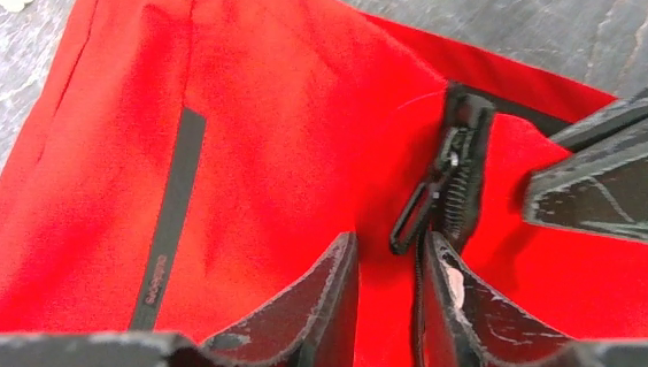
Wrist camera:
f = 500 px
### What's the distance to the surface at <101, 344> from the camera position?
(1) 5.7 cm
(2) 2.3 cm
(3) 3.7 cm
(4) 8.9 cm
(3) 3.7 cm

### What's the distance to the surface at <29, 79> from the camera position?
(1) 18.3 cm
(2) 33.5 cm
(2) 33.5 cm

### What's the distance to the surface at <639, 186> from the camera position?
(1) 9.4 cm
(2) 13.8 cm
(1) 9.4 cm

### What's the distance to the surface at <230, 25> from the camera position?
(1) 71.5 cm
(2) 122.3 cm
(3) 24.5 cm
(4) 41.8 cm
(3) 24.5 cm

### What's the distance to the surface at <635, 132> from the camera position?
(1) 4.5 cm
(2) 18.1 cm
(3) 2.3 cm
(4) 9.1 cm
(4) 9.1 cm

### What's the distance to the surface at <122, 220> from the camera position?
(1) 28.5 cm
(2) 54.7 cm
(1) 28.5 cm

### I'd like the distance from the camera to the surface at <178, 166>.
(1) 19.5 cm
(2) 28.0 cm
(2) 28.0 cm

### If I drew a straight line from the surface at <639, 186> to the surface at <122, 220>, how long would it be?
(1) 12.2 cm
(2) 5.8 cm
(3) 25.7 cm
(3) 25.7 cm

